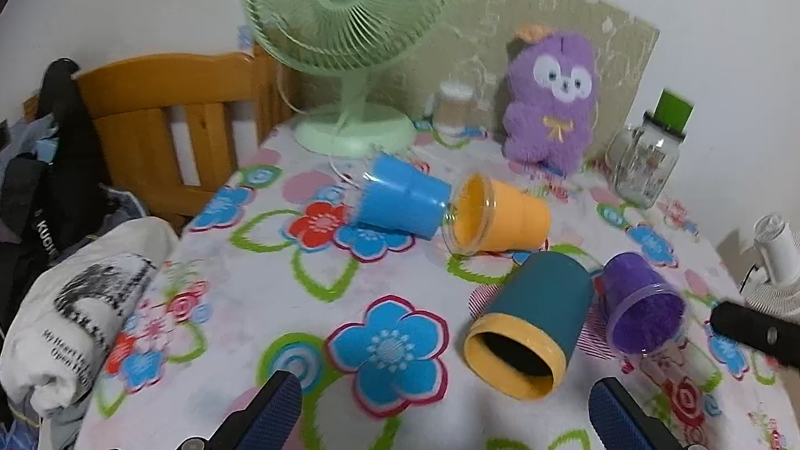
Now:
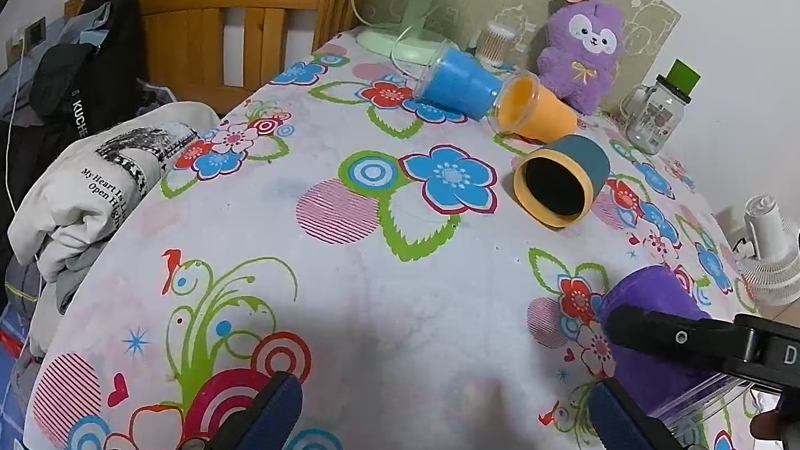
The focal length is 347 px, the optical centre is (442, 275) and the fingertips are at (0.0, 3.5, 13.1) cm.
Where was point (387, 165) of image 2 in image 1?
[311, 355]
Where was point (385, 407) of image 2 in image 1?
out of view
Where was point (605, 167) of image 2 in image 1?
[586, 295]
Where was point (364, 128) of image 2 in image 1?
[287, 293]
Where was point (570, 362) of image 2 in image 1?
out of view
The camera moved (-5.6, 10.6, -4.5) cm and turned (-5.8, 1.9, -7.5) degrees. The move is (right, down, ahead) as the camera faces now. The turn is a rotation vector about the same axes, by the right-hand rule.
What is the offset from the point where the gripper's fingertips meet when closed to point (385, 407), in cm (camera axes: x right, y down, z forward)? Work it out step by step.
Same point in image 1: out of view, so can't triangulate
Depth by eye ≈ 15.5 cm
Right of the camera ≈ -2.7 cm
Down from the camera ≈ 6.3 cm
From the fingertips = (right, down, depth) - fingertips = (-2.7, 6.3, 15.5) - (0.0, 3.5, 13.1) = (-2.7, 2.8, 2.4) cm
Is that point where the fingertips would close? no
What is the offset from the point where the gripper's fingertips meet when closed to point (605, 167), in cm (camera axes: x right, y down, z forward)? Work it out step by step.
Same point in image 1: (586, 295)
Lens distortion: too large to triangulate
Depth by eye ≈ 29.3 cm
Right of the camera ≈ 15.5 cm
Down from the camera ≈ -10.2 cm
From the fingertips = (right, down, depth) - fingertips = (15.5, -10.2, 29.3) - (0.0, 3.5, 13.1) = (15.5, -13.7, 16.2) cm
Is that point where the fingertips would close? no
